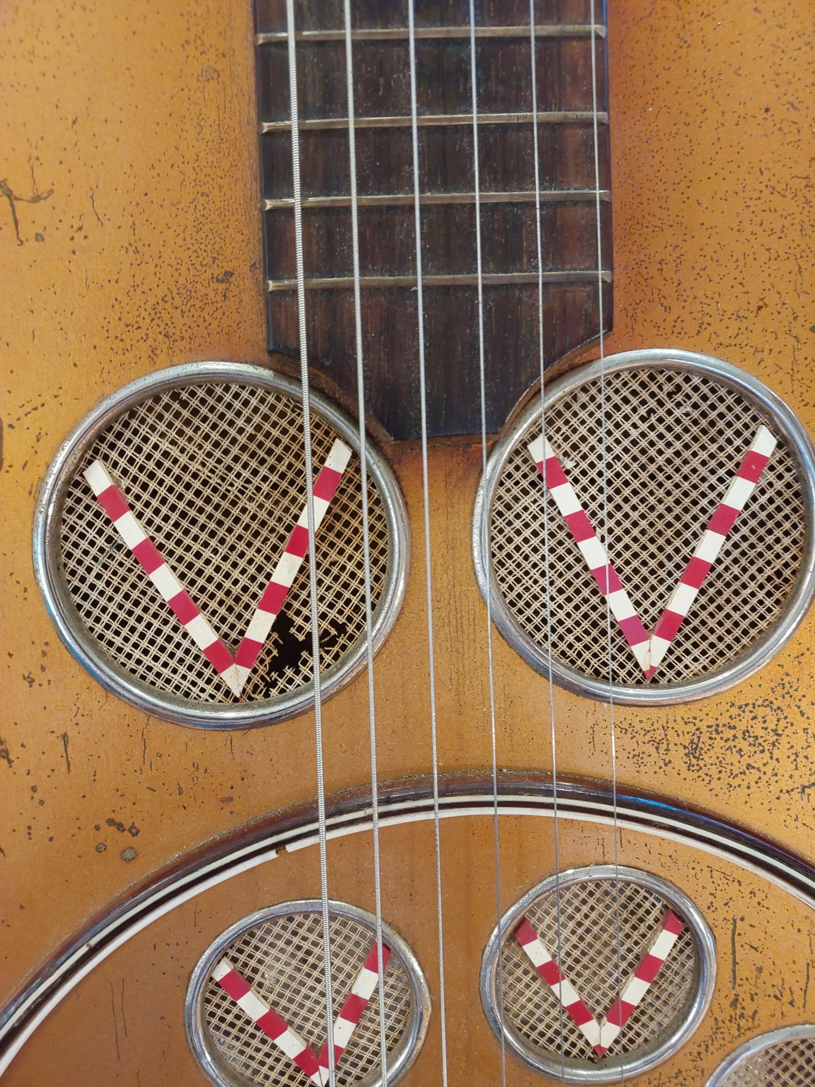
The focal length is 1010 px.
Query: Next, the distance between the red checkered stripe at column 289, row 562 and the chrome sound hole ring at column 161, row 691. [m] A rough figure will do. Reply in plain English.
Result: The actual distance between the red checkered stripe at column 289, row 562 and the chrome sound hole ring at column 161, row 691 is close to 0.03 m.
Query: Next, the distance between the fret wire at column 444, row 32 and pixel column 349, row 343. [m] A rough figure will do. Reply in plain English.
Result: The actual distance between the fret wire at column 444, row 32 and pixel column 349, row 343 is close to 0.05 m.
Query: Next, the distance between pixel column 645, row 474 and pixel column 144, row 862. [m] A rough figure will do. Reply in plain English.
Result: The actual distance between pixel column 645, row 474 and pixel column 144, row 862 is close to 0.10 m.
Query: Estimate depth: the chrome sound hole ring at column 161, row 691. [m] A rough figure will do. Reply in plain English.
Result: The range from the camera to the chrome sound hole ring at column 161, row 691 is 0.16 m.
Query: What depth does the camera see the fret wire at column 444, row 32 at (m)? A rough figure will do. Reply in plain English.
Result: Seen from the camera, the fret wire at column 444, row 32 lies at a depth of 0.15 m.
